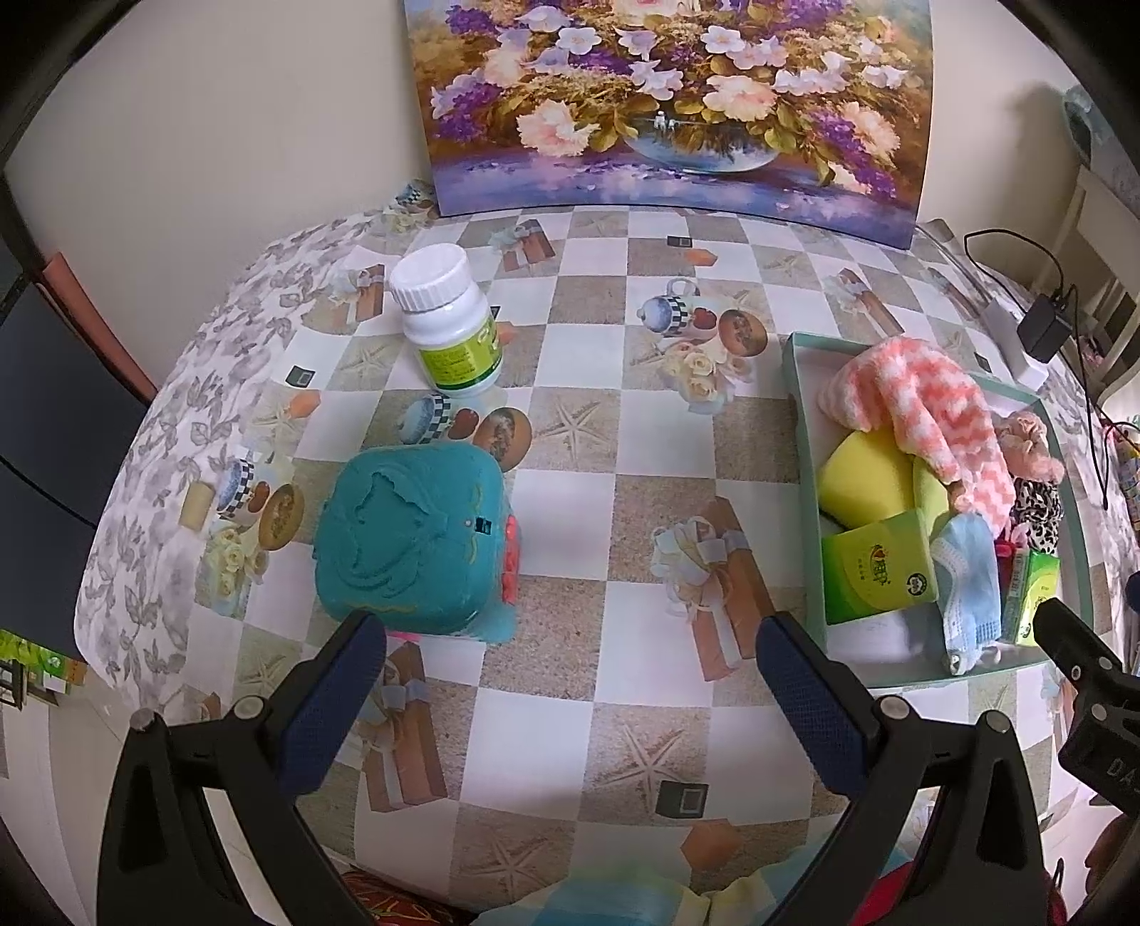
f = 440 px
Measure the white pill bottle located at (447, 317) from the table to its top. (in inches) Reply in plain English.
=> In this pose, the height of the white pill bottle located at (447, 317) is 4.0in.
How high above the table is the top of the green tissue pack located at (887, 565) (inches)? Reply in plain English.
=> Measured up from the table, the highest point of the green tissue pack located at (887, 565) is at 2.4in.
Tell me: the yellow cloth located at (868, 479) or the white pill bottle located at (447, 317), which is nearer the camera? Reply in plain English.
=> Between the yellow cloth located at (868, 479) and the white pill bottle located at (447, 317), the one that comes first in depth is the yellow cloth.
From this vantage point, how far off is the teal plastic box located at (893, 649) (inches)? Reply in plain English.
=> The camera depth at the teal plastic box located at (893, 649) is 7.5in.
